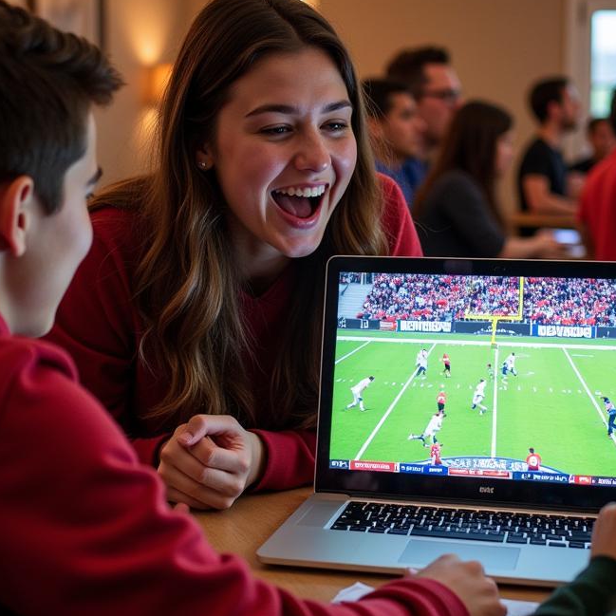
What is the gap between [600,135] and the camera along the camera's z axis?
6497 millimetres

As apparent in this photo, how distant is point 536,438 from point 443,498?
126mm

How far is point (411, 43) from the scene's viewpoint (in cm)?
716

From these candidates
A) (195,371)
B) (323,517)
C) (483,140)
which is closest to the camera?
(323,517)

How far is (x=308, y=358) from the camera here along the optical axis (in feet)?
5.24

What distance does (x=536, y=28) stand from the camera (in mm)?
7027

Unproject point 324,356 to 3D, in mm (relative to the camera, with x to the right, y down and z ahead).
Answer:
(19, 58, 1342)

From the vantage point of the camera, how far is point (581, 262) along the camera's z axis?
128cm

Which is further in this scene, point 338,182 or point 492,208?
point 492,208

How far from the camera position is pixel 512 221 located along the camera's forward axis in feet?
18.9

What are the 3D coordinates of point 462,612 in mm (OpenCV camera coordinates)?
(129, 255, 934)

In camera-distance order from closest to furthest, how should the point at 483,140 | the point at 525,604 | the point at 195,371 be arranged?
1. the point at 525,604
2. the point at 195,371
3. the point at 483,140

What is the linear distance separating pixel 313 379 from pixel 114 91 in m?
0.67

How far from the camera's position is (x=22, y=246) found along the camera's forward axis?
2.96ft

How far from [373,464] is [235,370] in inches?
12.7

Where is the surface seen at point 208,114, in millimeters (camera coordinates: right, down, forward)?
(-141, -274, 1599)

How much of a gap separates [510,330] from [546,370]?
6 cm

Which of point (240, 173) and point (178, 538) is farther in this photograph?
point (240, 173)

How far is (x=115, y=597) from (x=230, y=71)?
0.95 meters

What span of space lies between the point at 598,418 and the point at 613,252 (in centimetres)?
269

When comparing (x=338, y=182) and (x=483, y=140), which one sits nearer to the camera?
(x=338, y=182)

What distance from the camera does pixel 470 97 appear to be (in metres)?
7.04

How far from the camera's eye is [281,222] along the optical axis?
157 centimetres
